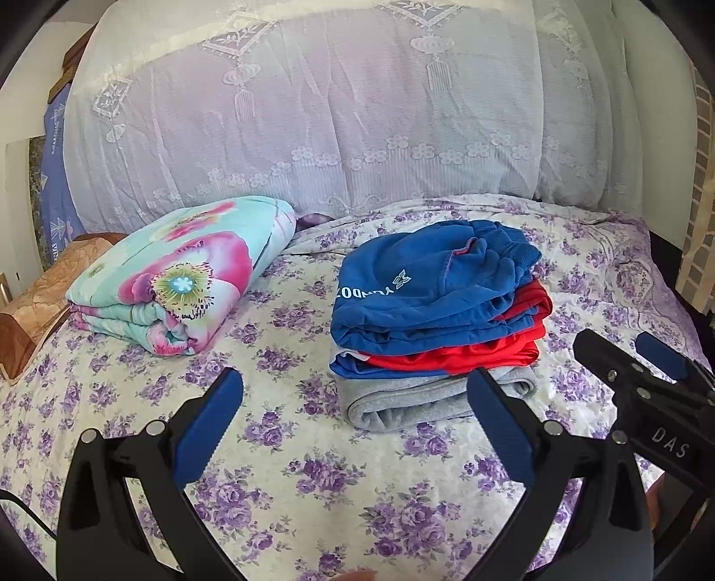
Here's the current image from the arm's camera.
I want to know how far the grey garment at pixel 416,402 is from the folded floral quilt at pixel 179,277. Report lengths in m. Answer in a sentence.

They're about 0.327 m apart.

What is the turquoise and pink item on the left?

A folded floral quilt

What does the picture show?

Two black grippers with blue pads reach over a bed with a purple floral sheet, where a stack of folded clothes and a folded flowered quilt lie.

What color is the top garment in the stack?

Blue

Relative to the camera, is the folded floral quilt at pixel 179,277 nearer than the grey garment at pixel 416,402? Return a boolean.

false

